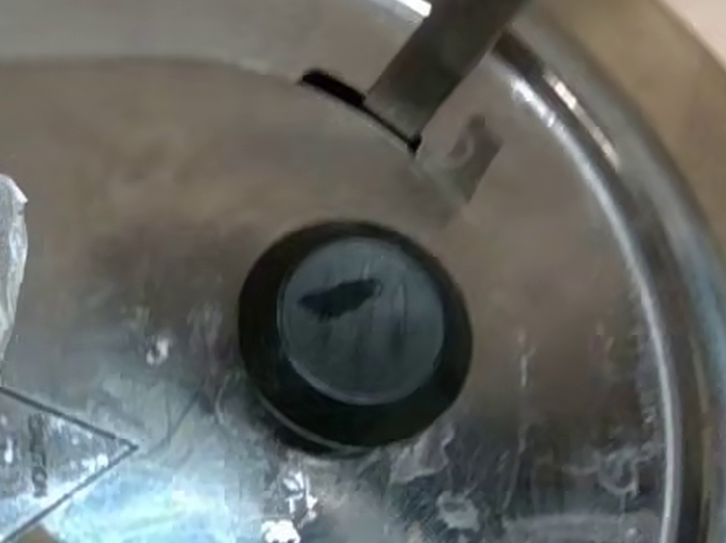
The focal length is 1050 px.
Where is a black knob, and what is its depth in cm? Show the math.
Position in the image: (354, 327)
Edges: (319, 225), (389, 443)
Span in the image = √((389 - 319)² + (443 - 225)²) = 229 px
Physical span ≈ 4.3 cm
Depth = focal length · physical span / span in the image = 1050 · 4.3 / 229 = 19.7 cm
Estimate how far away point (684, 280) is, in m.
0.23
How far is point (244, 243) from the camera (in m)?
0.21
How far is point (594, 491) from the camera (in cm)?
20.5
